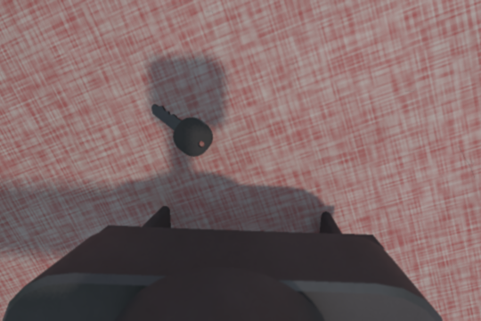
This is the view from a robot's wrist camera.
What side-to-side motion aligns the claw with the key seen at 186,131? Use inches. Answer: 1.4 to the left
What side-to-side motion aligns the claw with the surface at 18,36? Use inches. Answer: 5.4 to the left
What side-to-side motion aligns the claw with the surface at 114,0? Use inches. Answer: 2.9 to the left
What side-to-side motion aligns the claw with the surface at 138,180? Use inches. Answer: 2.9 to the left
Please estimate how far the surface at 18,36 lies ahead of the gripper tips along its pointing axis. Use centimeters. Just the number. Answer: 1.0
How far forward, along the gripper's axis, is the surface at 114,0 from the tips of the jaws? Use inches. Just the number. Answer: 0.3
